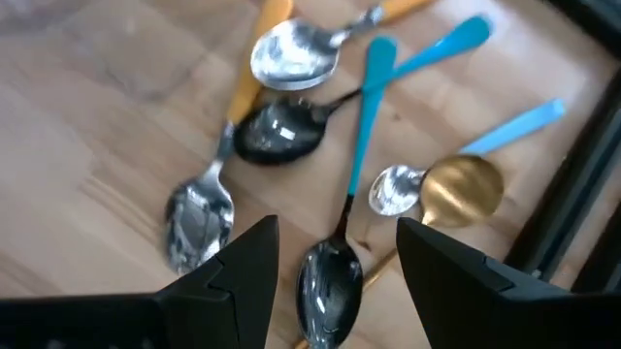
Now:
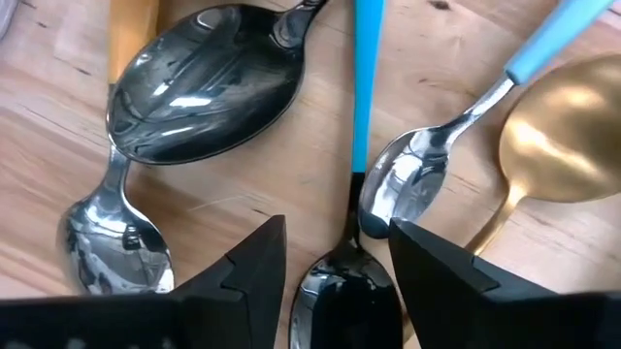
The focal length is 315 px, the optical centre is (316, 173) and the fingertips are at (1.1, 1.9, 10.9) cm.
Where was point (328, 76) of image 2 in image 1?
[338, 140]
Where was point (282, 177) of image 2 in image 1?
[302, 189]
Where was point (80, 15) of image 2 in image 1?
[214, 85]
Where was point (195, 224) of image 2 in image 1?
[246, 208]
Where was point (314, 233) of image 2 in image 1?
[316, 226]
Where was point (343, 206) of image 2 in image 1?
[338, 213]
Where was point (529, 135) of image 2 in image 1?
[436, 187]
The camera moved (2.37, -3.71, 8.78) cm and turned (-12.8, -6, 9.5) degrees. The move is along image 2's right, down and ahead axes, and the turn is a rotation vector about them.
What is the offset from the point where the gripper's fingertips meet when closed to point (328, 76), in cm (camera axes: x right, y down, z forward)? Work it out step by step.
Match in image 1: (338, 140)
Lens distortion: small
Corrected for the turn = (338, 140) rotated by (12.8, 6, -9.5) degrees = (361, 59)
Shift in x = 361 - 328 = 33 px
Pixels from centre = 361 - 316 = 45 px
Depth = (focal length * move right - pixels from centre * move ahead) / shift = (315 * 2.37 - 45 * 8.78) / 33 = (746.55 - 395.1) / 33 = 351.45 / 33 = 10.7 cm
Right of the camera = (x - centre x) * depth / focal length = (328 - 316) * 10.7 / 315 = 0.4 cm
Down from the camera = (y - centre y) * depth / focal length = (76 - 173) * 10.7 / 315 = -3.3 cm
Offset = (right, down, depth) - fingertips = (0.4, -3.3, 10.7) - (1.1, 1.9, 10.9) = (-0.7, -5.2, -0.2) cm
Between the fingers? no
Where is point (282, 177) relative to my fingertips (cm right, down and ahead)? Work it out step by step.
Match in image 1: (302, 189)
Lens distortion: small
Corrected for the turn = (302, 189) rotated by (12.8, 6, -9.5) degrees = (332, 118)
Shift in y = 118 - 177 = -59 px
Pixels from centre = 118 - 173 = -55 px
Depth = (focal length * move down - pixels from centre * move ahead) / shift = (315 * (-3.71) - (-55) * 8.78) / (-59) = (-1168.65 - (-482.9)) / (-59) = -685.75 / (-59) = 11.6 cm
Right of the camera = (x - centre x) * depth / focal length = (282 - 316) * 11.6 / 315 = -1.3 cm
Down from the camera = (y - centre y) * depth / focal length = (177 - 173) * 11.6 / 315 = 0.1 cm
Offset = (right, down, depth) - fingertips = (-1.3, 0.1, 11.6) - (1.1, 1.9, 10.9) = (-2.4, -1.8, 0.7) cm
Between the fingers? maybe
